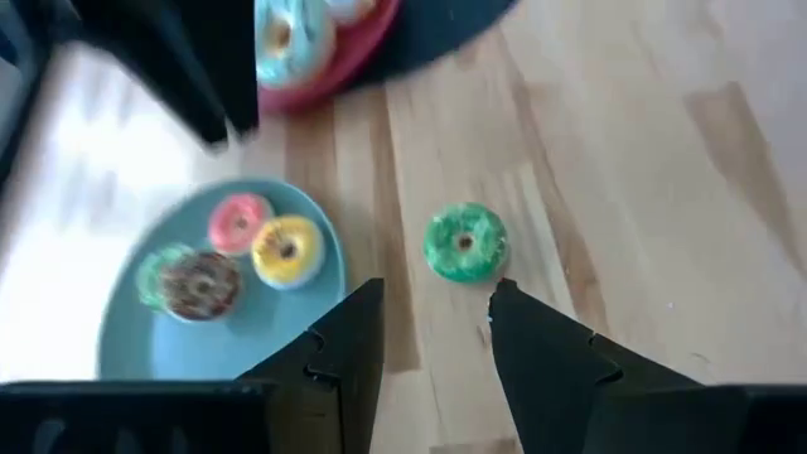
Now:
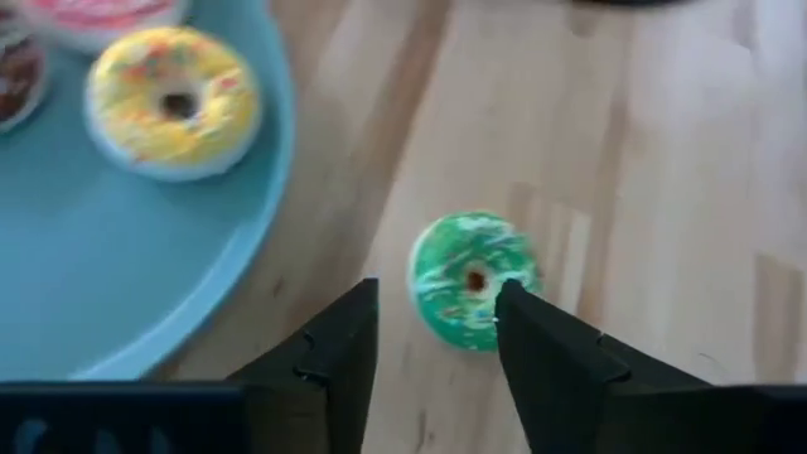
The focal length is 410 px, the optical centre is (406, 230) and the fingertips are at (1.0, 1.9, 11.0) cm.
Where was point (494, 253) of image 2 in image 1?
[461, 223]
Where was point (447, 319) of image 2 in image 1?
[449, 269]
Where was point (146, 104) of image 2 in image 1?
[276, 259]
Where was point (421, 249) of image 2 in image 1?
[424, 243]
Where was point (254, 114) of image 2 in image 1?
[318, 237]
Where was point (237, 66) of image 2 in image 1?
[301, 220]
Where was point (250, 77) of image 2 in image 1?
[308, 222]
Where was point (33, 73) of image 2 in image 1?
[236, 276]
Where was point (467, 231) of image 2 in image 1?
[439, 221]
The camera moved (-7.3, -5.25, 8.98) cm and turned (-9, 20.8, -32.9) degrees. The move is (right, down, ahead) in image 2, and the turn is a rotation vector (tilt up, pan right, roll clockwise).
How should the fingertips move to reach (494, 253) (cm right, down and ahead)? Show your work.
Same point in image 1: (461, 223)
Lens distortion: small
With the camera's turn undone = (461, 223) rotated by (9, -20.8, 32.9) degrees = (332, 149)
Shift in x = 332 − 494 = -162 px
Pixels from centre = 332 − 406 = -74 px
Depth = (focal length × move right − pixels from centre × move ahead) ÷ shift = (410 × (-7.3) − (-74) × 8.98) ÷ (-162) = (-2993 − (-664.52)) ÷ (-162) = -2328.48 ÷ (-162) = 14.4 cm
Right of the camera = (x − centre x) × depth ÷ focal length = (494 − 406) × 14.4 ÷ 410 = 3.1 cm
Down from the camera = (y − centre y) × depth ÷ focal length = (253 − 230) × 14.4 ÷ 410 = 0.8 cm
Offset = (right, down, depth) − fingertips = (3.1, 0.8, 14.4) − (1.0, 1.9, 11.0) = (2.1, -1.1, 3.4) cm
Between the fingers? no
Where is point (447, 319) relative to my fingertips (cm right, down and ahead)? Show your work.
Same point in image 1: (449, 269)
Lens distortion: small
With the camera's turn undone = (449, 269) rotated by (9, -20.8, 32.9) degrees = (295, 182)
Shift in x = 295 − 447 = -152 px
Pixels from centre = 295 − 406 = -111 px
Depth = (focal length × move right − pixels from centre × move ahead) ÷ shift = (410 × (-7.3) − (-111) × 8.98) ÷ (-152) = (-2993 − (-996.78)) ÷ (-152) = -1996.22 ÷ (-152) = 13.1 cm
Right of the camera = (x − centre x) × depth ÷ focal length = (447 − 406) × 13.1 ÷ 410 = 1.3 cm
Down from the camera = (y − centre y) × depth ÷ focal length = (319 − 230) × 13.1 ÷ 410 = 2.8 cm
Offset = (right, down, depth) − fingertips = (1.3, 2.8, 13.1) − (1.0, 1.9, 11.0) = (0.3, 0.9, 2.1) cm
Between the fingers? no
